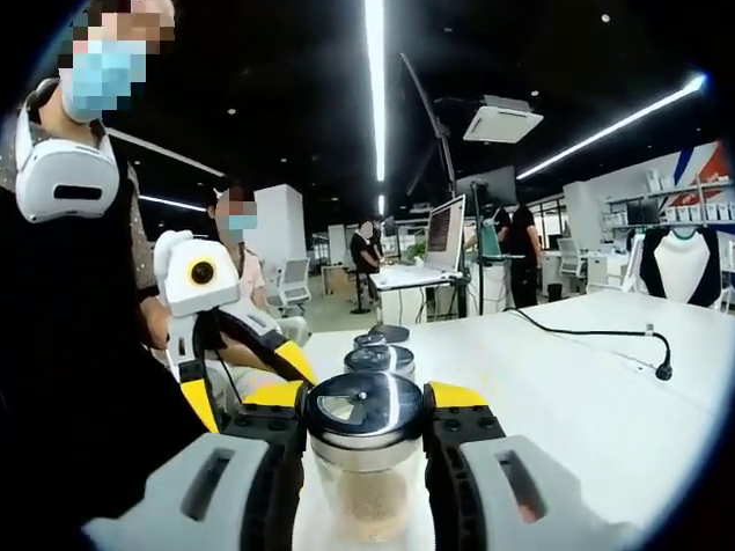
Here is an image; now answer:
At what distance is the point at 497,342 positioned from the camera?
17.65 inches

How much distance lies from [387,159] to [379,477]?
4.73 meters

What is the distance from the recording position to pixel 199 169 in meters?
3.12

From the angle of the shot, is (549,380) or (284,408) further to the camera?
(549,380)

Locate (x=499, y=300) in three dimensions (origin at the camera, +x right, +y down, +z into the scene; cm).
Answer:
(112.4, 21.2, 185.8)

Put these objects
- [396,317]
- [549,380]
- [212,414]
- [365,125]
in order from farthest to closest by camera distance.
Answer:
[365,125] > [396,317] > [549,380] > [212,414]

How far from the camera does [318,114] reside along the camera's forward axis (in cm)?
263.8

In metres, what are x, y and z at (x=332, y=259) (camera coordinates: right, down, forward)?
(-0.842, -0.380, 5.875)

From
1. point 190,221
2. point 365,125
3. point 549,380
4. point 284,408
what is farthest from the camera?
point 190,221

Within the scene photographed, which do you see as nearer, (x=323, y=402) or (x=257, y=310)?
(x=323, y=402)

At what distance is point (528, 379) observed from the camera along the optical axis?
28.5cm

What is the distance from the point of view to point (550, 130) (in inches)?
99.76

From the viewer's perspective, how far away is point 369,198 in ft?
18.97

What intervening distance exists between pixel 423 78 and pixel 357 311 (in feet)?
11.95

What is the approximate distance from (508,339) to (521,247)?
169.7cm

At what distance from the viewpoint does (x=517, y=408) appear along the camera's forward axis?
0.23 metres

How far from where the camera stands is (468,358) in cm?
40.2

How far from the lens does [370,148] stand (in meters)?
3.79

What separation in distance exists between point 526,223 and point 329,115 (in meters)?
2.68

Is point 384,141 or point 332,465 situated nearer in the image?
point 332,465

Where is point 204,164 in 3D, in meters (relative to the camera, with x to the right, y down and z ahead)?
(-2.608, -1.775, 2.972)

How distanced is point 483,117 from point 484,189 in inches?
54.03

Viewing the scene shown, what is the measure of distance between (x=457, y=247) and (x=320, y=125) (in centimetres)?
314.9
